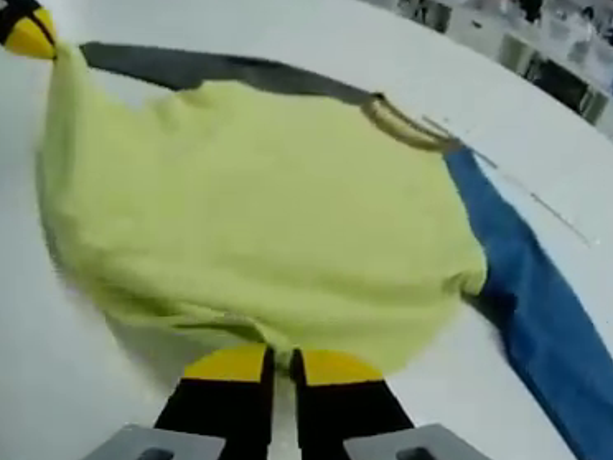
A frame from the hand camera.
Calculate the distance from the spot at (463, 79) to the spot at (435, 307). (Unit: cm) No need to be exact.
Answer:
About 56 cm, straight-line.
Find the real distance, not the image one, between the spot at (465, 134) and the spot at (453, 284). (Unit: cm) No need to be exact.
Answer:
I get 27 cm.
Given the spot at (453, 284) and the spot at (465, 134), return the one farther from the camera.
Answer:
The spot at (465, 134) lies farther out.
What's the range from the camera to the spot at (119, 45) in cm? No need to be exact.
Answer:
I'd estimate 44 cm.
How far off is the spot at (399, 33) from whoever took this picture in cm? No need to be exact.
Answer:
I'd say 75 cm.
